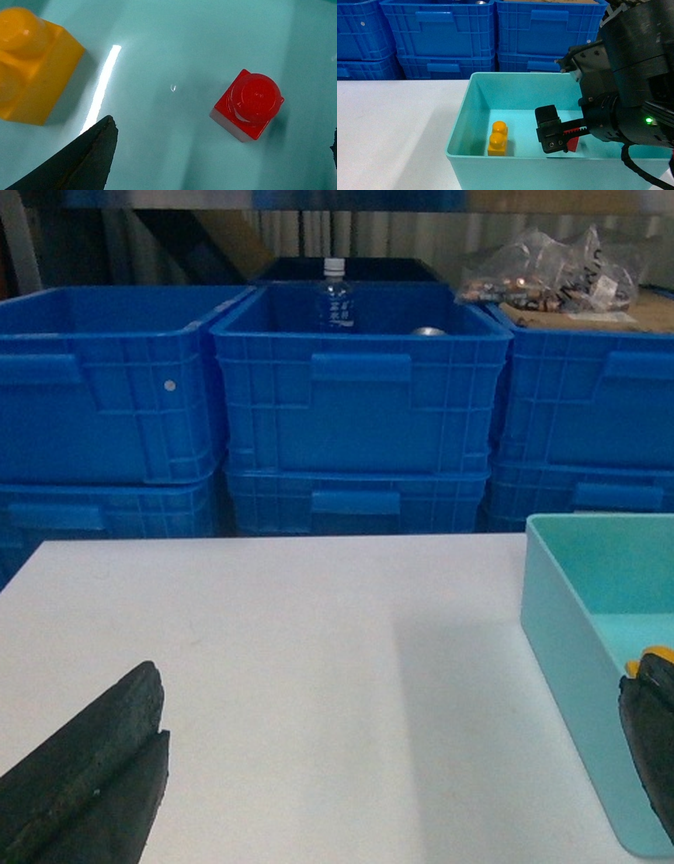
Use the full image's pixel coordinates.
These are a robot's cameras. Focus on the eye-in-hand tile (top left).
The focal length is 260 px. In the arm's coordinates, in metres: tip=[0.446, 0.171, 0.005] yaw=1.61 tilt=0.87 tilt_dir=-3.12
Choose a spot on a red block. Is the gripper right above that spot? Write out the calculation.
Red block: pixel (248, 103)
Going straight down, the gripper lands at: (210, 147)
Error right in the picture ≈ 0.015 m
Error up in the picture ≈ 0.016 m
Picture right, in the arm's axes = (cos(yaw), sin(yaw)) = (cos(1.61), sin(1.61)) = (-0.039, 0.999)
Picture up, in the arm's axes = (-sin(yaw), cos(yaw)) = (-0.999, -0.039)
Move = error right · picture right + error up · picture up = 0.015 · (-0.039, 0.999) + 0.016 · (-0.999, -0.039) = (-0.017, 0.014) m
Goal = tip + move = (0.446, 0.171) + (-0.017, 0.014) = (0.429, 0.185) m
Length of the move = √((-0.017)² + 0.014²) = 0.022 m
Lined up (within 0.02 m)? 0.022 ≥ 0.02, so no
